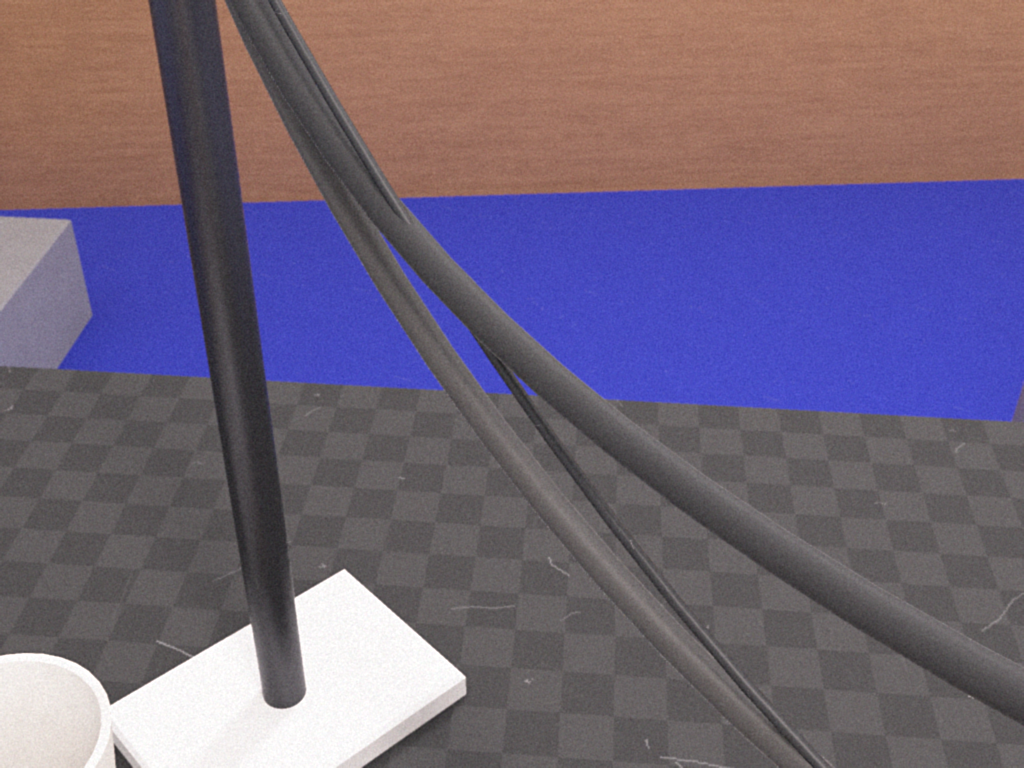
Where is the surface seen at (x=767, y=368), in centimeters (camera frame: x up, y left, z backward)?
(3.0, -49.7, -237.2)

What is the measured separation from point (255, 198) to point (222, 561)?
240.4cm

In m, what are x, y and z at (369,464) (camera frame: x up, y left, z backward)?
(-0.044, 0.078, -0.667)

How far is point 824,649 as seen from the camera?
0.563 m

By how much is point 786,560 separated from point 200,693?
34.7 cm

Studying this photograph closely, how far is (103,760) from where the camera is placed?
40.2 centimetres

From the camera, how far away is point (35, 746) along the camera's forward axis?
450mm

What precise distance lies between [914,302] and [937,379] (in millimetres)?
281

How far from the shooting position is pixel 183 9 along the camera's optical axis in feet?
1.113

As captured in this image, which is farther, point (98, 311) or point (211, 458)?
point (98, 311)

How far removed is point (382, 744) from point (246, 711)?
59 mm

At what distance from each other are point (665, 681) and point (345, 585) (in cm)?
15.4

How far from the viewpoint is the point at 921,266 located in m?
2.697

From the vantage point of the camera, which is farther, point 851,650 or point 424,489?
point 424,489

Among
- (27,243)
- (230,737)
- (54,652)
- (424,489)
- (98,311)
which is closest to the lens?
(230,737)

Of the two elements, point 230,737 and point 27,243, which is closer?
point 230,737

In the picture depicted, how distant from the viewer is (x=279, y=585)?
47.3 cm

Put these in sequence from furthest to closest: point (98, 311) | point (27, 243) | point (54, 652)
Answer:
1. point (98, 311)
2. point (27, 243)
3. point (54, 652)

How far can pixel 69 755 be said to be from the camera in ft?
1.480

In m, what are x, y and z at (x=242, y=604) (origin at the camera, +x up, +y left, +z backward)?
(-0.105, 0.128, -0.582)

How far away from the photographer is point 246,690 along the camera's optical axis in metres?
0.521

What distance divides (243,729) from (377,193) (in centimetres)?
28.5

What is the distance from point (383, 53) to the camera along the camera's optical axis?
272.4cm
